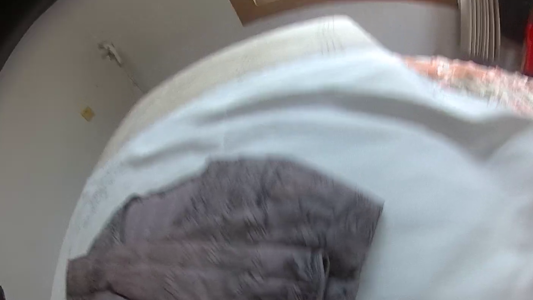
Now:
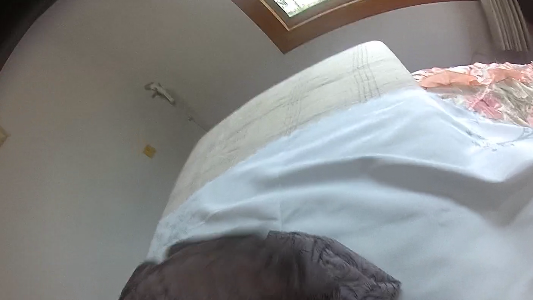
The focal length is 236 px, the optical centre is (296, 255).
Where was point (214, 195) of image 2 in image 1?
[148, 140]
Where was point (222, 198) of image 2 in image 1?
[156, 140]
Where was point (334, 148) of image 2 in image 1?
[291, 84]
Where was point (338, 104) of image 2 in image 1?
[298, 56]
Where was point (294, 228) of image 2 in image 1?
[241, 154]
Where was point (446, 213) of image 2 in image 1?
[420, 140]
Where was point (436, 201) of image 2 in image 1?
[408, 129]
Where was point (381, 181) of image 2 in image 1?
[345, 109]
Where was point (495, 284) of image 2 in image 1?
[482, 210]
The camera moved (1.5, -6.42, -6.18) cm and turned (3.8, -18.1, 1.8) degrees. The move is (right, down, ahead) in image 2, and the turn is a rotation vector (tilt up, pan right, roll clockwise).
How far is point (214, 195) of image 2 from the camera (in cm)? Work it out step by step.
Same point in image 1: (148, 140)
Lens distortion: too large to triangulate
Estimated depth ≈ 55.9 cm
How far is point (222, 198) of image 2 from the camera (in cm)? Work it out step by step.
Same point in image 1: (156, 140)
Lens distortion: too large to triangulate
Estimated depth ≈ 51.9 cm
